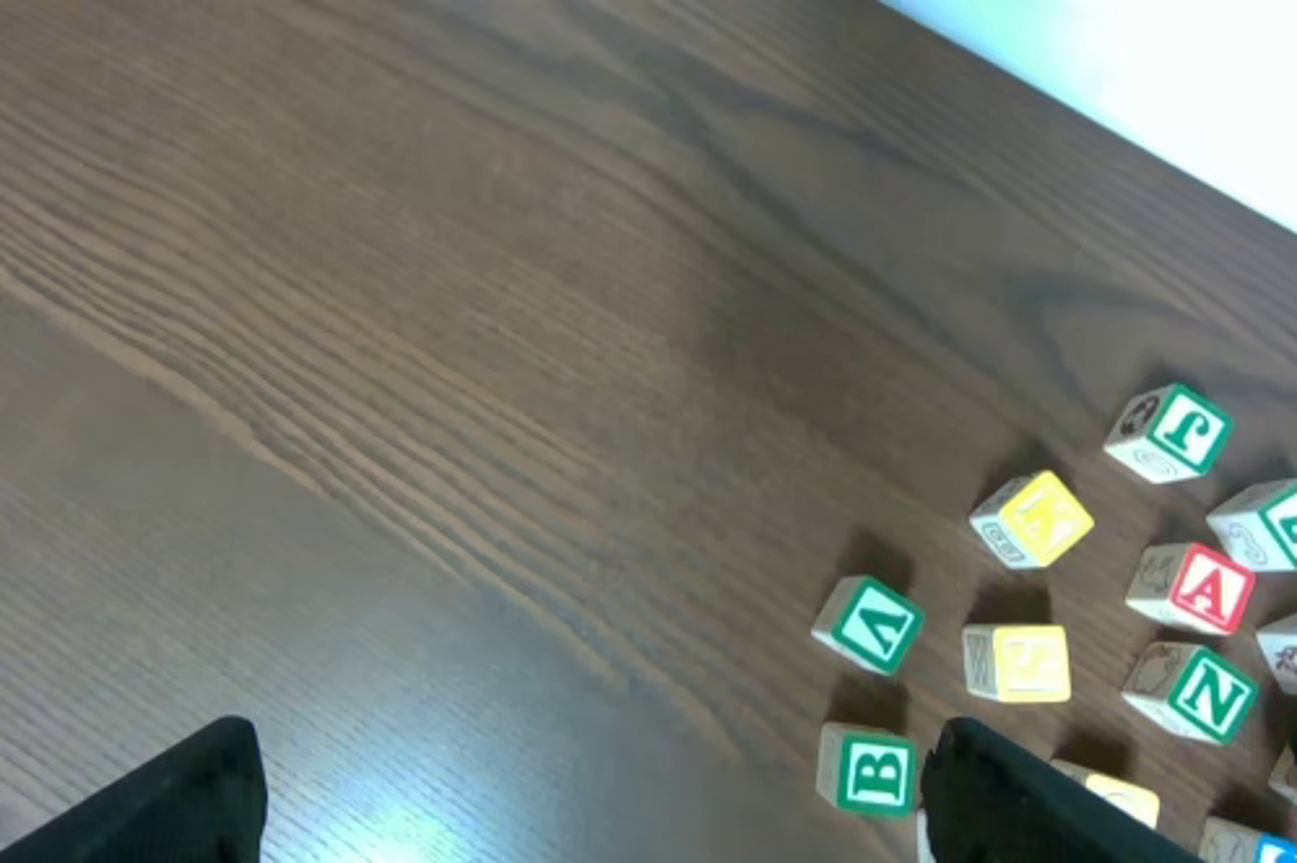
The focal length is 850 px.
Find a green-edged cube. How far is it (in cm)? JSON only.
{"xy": [869, 625], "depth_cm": 34.5}
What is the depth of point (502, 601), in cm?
37.6
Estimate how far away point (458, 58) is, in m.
0.415
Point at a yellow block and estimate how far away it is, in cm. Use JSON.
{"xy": [1046, 518], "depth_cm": 35.1}
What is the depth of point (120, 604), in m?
0.376
